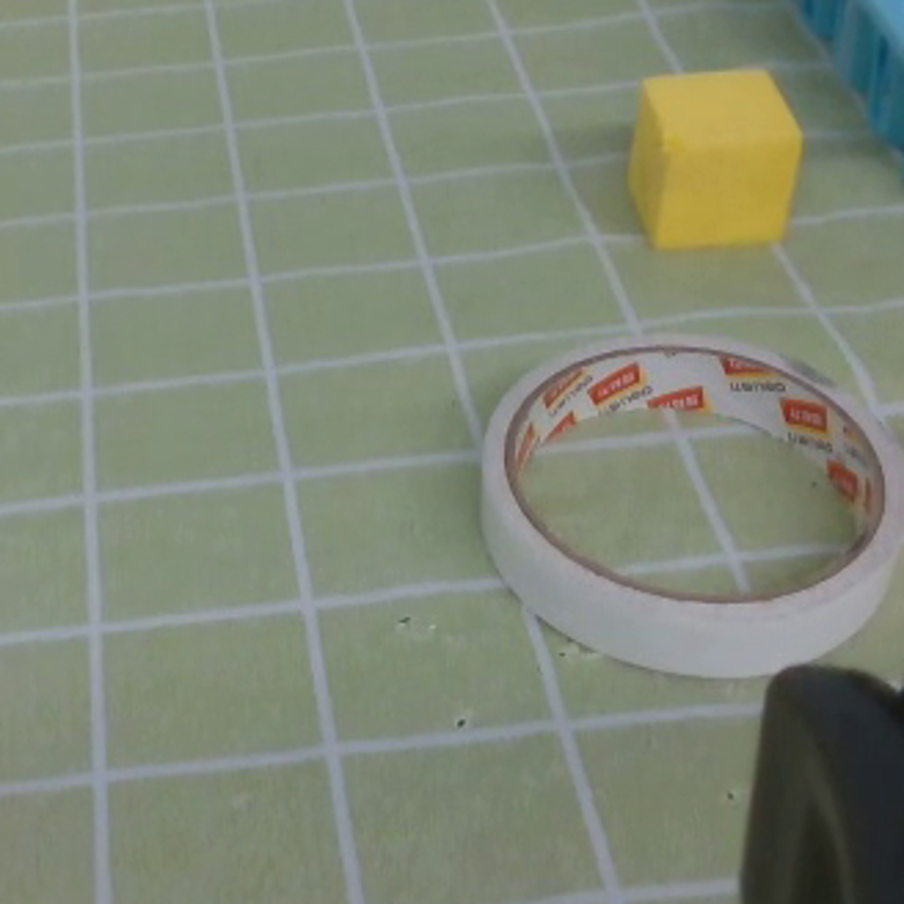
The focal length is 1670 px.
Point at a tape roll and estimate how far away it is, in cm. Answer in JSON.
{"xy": [635, 621], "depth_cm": 35.5}
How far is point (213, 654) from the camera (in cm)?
36.9
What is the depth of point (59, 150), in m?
0.531
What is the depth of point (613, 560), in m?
0.383
